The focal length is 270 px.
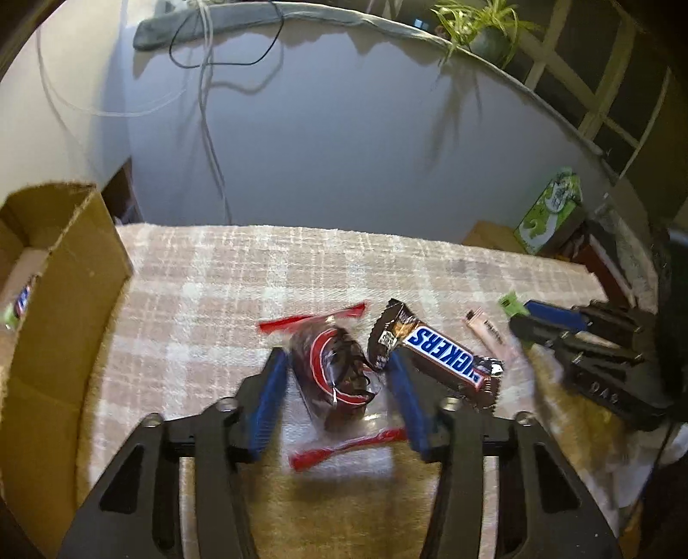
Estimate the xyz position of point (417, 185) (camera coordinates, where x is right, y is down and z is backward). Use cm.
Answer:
(19.5, -24.9, -60.6)

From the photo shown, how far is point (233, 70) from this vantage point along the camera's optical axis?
336 millimetres

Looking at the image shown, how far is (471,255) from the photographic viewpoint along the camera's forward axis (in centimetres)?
20.7

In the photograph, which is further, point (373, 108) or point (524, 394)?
point (373, 108)

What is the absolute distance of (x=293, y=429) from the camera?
10.7cm

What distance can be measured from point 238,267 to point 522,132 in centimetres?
72.1

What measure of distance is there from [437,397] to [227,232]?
0.517 ft

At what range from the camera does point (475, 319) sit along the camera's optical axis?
164 mm

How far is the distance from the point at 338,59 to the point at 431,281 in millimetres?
446

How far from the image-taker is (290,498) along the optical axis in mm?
87

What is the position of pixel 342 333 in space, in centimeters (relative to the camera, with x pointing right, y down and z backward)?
(0.1, 2.0, -11.2)

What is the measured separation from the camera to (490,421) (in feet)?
0.23

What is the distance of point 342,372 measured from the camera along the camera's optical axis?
102 mm

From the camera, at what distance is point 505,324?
0.562 ft

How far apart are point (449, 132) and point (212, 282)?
0.58m

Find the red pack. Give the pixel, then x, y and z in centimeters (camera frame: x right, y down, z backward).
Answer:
[333,374], at (-0.2, 3.5, -10.1)

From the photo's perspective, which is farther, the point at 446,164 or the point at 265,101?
the point at 446,164

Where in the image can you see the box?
(56, 275)
